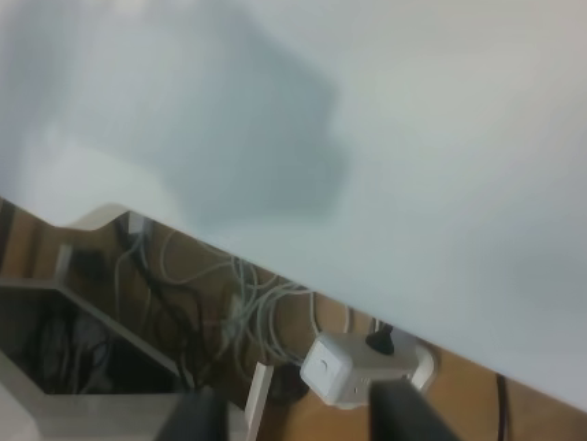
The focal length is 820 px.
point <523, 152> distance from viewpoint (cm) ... 23
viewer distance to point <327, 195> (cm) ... 28
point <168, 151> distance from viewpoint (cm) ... 35
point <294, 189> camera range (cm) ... 29
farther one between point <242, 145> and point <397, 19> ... point <242, 145>
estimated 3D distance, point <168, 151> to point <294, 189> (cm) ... 8
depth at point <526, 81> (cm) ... 24
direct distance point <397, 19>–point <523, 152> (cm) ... 7
